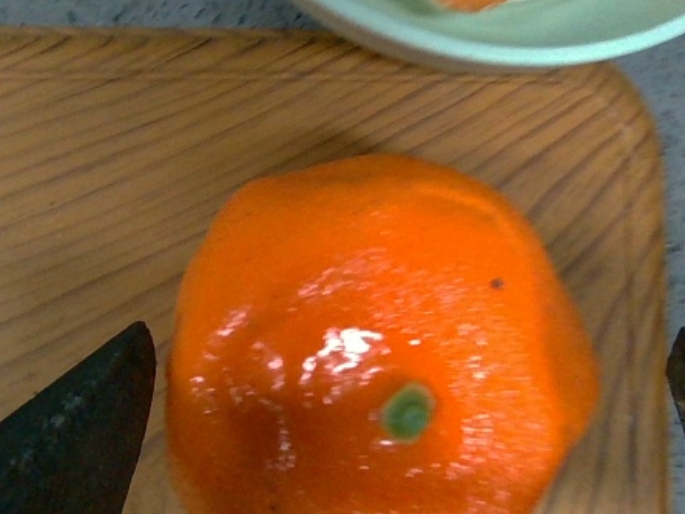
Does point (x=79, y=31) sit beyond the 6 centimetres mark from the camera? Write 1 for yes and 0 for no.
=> 1
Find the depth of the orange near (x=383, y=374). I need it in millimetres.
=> 81 millimetres
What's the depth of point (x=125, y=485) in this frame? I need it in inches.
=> 3.7 inches
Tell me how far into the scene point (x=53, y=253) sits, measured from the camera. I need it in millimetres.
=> 134 millimetres
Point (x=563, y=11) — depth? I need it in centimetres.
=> 12.4 centimetres
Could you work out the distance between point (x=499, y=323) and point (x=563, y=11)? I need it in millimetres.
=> 75 millimetres
